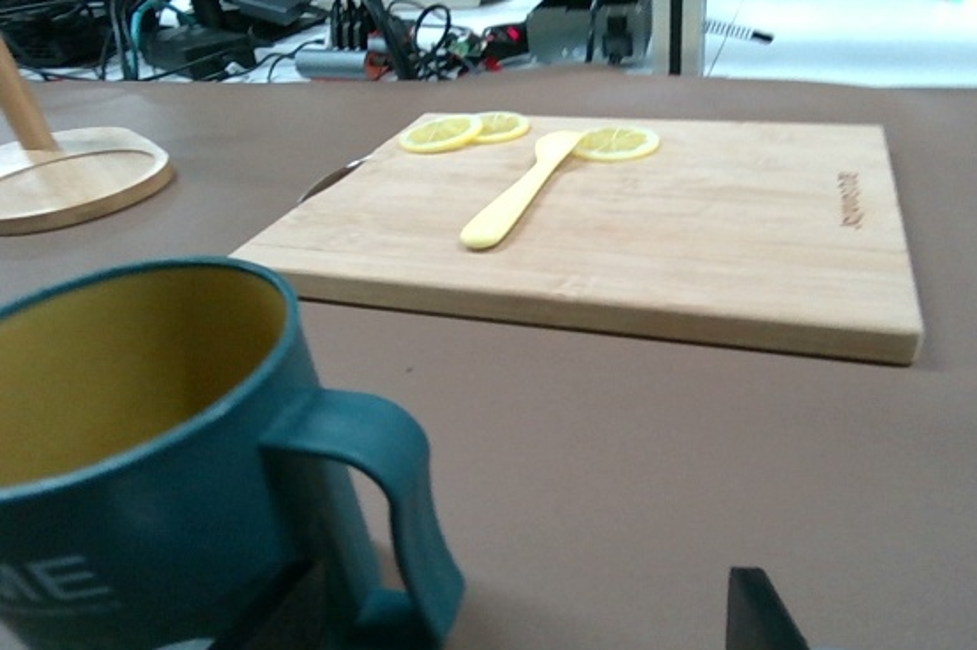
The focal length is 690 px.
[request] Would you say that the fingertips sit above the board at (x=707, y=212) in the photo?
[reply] no
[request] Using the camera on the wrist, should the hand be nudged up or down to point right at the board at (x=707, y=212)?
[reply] up
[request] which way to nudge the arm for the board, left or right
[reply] right
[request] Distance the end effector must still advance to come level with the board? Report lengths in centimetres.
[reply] around 20.5 cm
